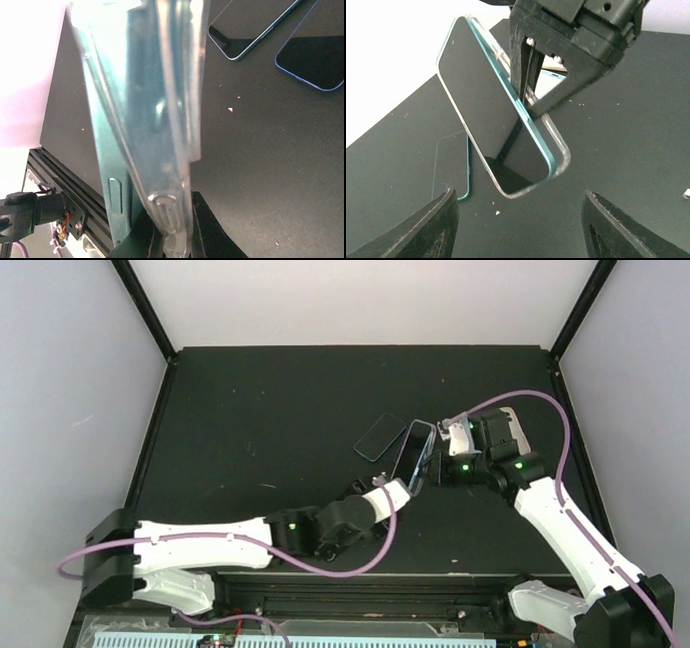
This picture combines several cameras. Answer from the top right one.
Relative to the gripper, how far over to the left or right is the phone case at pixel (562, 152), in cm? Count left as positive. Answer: -3.2
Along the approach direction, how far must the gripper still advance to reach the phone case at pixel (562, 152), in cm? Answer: 6.6
